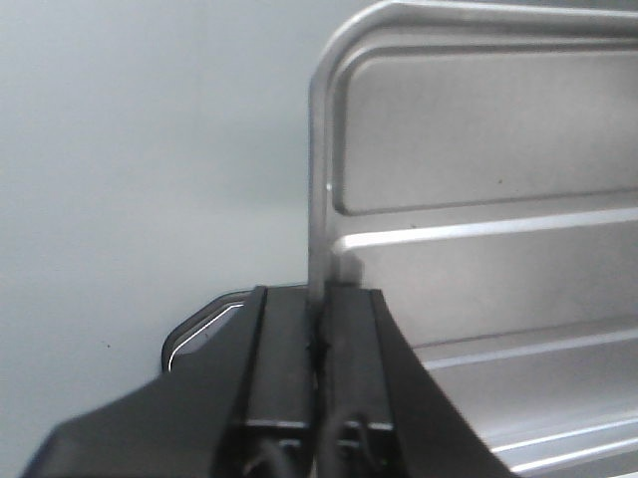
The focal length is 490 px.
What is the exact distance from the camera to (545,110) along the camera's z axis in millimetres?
138

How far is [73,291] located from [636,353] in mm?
911

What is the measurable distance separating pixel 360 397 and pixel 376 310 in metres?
0.029

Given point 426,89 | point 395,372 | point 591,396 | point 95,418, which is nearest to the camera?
point 95,418

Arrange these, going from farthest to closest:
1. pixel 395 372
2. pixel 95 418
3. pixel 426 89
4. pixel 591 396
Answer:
pixel 591 396, pixel 426 89, pixel 395 372, pixel 95 418

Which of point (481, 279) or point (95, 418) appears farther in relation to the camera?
point (481, 279)

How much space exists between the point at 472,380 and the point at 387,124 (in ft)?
0.327

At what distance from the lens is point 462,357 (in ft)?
0.558

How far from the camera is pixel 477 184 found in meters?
0.145

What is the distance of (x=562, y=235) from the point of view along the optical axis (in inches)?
6.23

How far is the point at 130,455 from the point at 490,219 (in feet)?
0.399

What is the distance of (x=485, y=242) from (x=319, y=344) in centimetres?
7.7

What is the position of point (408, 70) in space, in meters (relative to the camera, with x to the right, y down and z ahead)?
(0.024, -0.035, 0.117)

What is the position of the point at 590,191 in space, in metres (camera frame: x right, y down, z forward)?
(0.088, -0.008, 0.155)

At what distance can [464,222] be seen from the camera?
0.488ft

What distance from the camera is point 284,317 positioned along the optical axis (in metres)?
0.109

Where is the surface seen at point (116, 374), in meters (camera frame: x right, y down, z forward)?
(-0.383, 0.320, 1.000)

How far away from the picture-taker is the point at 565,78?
13.4cm

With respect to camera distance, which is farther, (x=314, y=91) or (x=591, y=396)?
(x=591, y=396)

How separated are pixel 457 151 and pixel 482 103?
0.014 metres

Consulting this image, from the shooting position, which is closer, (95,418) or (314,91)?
(95,418)

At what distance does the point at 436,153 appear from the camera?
137mm

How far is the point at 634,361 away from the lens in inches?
7.12
